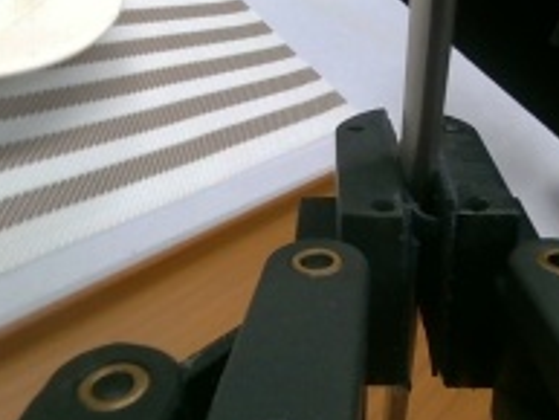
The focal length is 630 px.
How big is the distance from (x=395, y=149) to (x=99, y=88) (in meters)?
0.217

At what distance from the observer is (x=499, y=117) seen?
499mm

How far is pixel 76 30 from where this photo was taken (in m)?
0.250

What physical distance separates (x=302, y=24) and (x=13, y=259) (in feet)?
0.938

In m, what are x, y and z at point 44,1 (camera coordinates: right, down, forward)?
(-0.097, -0.087, 0.264)

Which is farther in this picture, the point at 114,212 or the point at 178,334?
the point at 114,212

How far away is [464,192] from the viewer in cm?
8.3

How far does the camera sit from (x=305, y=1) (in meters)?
0.468

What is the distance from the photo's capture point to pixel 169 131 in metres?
0.291

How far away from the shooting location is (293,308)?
2.65 inches

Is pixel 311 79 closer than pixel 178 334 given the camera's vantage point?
No

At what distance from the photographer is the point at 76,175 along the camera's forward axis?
24.8 cm

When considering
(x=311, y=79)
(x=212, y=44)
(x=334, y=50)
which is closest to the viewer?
(x=212, y=44)

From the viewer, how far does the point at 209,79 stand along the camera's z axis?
333 millimetres

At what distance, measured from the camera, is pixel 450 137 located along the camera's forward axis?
99mm

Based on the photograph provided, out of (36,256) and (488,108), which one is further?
(488,108)

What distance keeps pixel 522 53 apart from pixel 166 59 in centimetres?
92.3

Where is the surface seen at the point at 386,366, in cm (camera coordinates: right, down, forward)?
(1.5, 2.1, 8.8)

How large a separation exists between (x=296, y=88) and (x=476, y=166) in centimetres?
29.1

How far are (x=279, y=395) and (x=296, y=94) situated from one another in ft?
1.066

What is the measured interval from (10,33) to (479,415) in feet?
0.784

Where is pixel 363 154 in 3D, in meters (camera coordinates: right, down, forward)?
(0.013, -0.009, 0.098)

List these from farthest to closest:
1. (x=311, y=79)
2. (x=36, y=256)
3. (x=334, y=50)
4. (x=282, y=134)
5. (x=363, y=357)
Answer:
(x=334, y=50)
(x=311, y=79)
(x=282, y=134)
(x=36, y=256)
(x=363, y=357)
